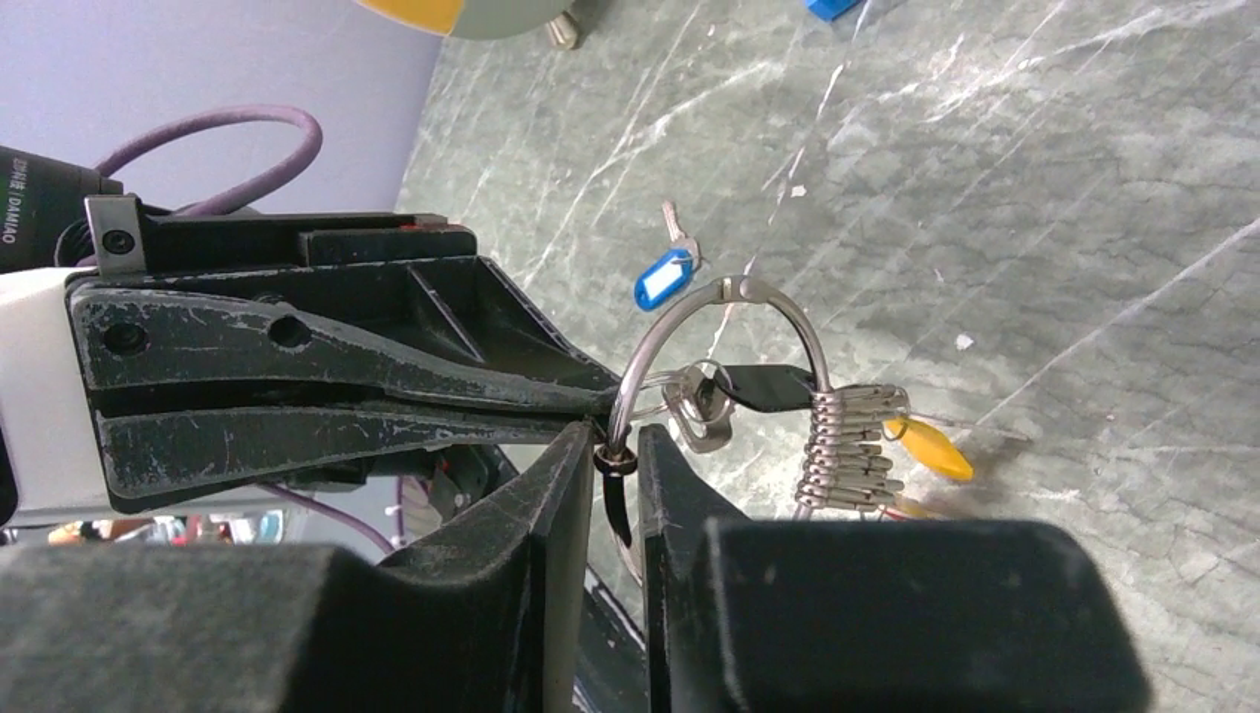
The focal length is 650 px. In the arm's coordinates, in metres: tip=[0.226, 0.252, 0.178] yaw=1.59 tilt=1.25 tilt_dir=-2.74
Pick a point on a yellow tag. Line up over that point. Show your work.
Yellow tag: pixel (929, 446)
Where the gripper would land: (616, 434)
Error right in the image ≈ 0.006 m
Error up in the image ≈ 0.003 m
Image right, in the arm's axes = (cos(yaw), sin(yaw)) = (cos(1.59), sin(1.59)) = (-0.019, 1.000)
Image up, in the arm's axes = (-sin(yaw), cos(yaw)) = (-1.000, -0.019)
Move = error right × image right + error up × image up = 0.006 × (-0.019, 1.000) + 0.003 × (-1.000, -0.019) = (-0.003, 0.006) m
Goal = tip + move = (0.226, 0.252) + (-0.003, 0.006) = (0.223, 0.258) m
Length of the move = √((-0.003)² + 0.006²) = 0.007 m
Already lined up (within 0.02 m)? 0.007 < 0.02, so yes
